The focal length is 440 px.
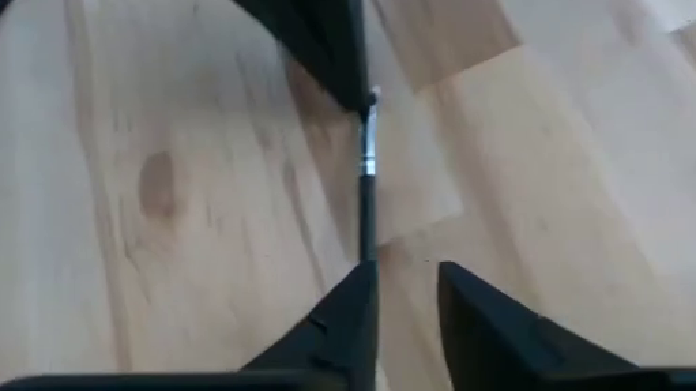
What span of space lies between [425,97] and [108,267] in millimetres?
140

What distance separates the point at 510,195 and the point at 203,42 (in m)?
0.15

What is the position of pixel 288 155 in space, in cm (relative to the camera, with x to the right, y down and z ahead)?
(-2.3, -1.5, 17.0)

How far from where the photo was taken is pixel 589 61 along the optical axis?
0.15m

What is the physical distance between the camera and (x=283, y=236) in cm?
16.1

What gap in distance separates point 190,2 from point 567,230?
0.19m

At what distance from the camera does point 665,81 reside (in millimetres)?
139

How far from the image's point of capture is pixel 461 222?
144mm

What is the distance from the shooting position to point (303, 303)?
0.15 meters

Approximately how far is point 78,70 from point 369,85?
0.478ft

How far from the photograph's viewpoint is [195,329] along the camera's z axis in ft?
0.52

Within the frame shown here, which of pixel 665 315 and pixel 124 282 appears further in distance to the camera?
pixel 124 282

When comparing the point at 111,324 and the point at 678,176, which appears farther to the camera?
the point at 111,324

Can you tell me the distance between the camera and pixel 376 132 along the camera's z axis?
163mm

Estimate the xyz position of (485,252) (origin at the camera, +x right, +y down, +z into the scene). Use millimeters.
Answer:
(44, 18, 139)

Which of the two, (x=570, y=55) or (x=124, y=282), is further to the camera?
(x=124, y=282)

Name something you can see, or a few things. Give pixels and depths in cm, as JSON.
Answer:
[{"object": "handle", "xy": [367, 190], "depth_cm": 15.6}]

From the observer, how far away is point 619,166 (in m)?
0.14
